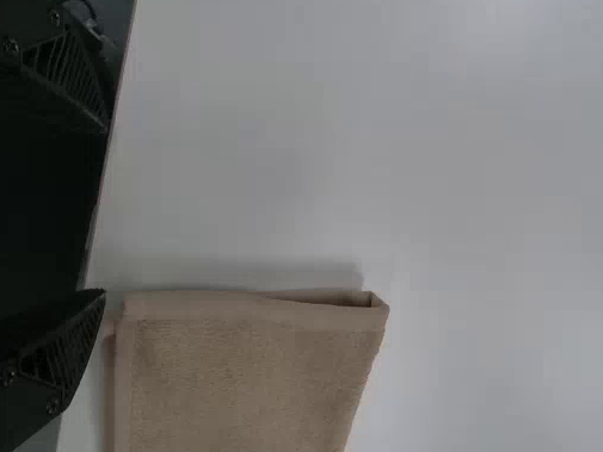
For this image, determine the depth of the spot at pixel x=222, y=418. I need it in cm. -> 29.8 cm
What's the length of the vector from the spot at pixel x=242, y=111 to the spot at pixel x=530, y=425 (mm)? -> 417 mm
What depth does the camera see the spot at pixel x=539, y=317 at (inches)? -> 15.0 in
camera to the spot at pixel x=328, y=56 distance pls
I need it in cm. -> 22.0 cm
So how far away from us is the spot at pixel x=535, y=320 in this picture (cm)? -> 38.1 cm
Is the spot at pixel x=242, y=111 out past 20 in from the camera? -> no
